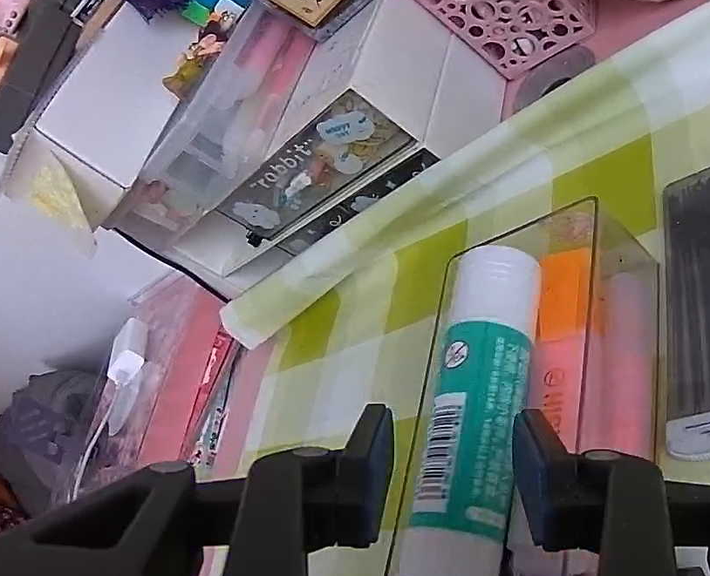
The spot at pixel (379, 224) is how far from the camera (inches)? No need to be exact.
The camera is 14 inches from the spot at pixel (379, 224).
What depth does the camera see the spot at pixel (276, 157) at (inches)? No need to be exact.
Maybe 14 inches.
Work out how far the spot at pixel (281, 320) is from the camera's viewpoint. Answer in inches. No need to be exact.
About 17 inches from the camera.
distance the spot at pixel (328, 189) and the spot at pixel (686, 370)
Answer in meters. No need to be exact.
About 0.24 meters, straight-line.
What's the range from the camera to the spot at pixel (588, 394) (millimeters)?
That's 183 millimeters.
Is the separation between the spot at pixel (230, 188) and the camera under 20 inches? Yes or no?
Yes
